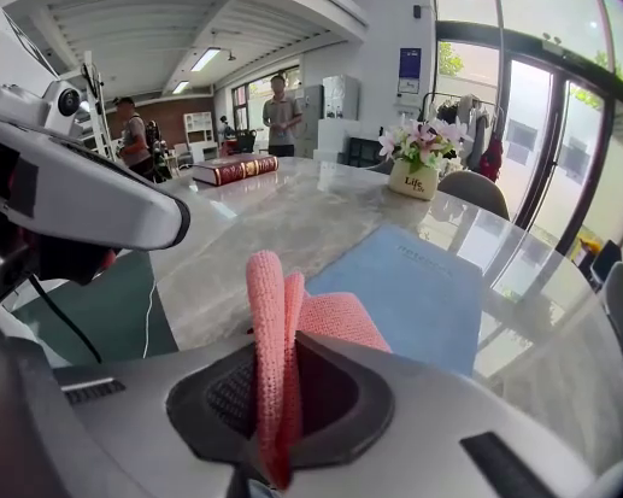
How much farther away does the point at <454, 217> sit than the cloth at <271, 322>? Use a full sentence. -> The point at <454, 217> is more remote from the camera than the cloth at <271, 322> by 26 cm.
At what distance from the camera does the notebook at <417, 286> appear? Use a full sentence. -> From where the picture was taken, the notebook at <417, 286> is about 17 cm away.
Check if the point at <310, 216> is closer to camera than the point at <335, 150>. True or false? -> True
Is the camera closer to the point at <252, 223> than to the point at <339, 112>? True or false? -> True
Tell me the distance from the viewpoint to the point at <221, 218>. Use a full sentence. -> The point at <221, 218> appears at a camera distance of 27 cm.
How far is the cloth at <271, 322> from the notebook at <417, 286>? Use a full sentence. -> The straight-line distance between the cloth at <271, 322> and the notebook at <417, 286> is 15 cm.
Distance from the point at <245, 116> to the point at <454, 217>? Use a full sentence. -> The distance from the point at <454, 217> to the point at <245, 116> is 574 cm.
distance camera the point at <245, 116>
Use a full sentence. -> From the viewpoint of this photo, the point at <245, 116> is 420 cm away.
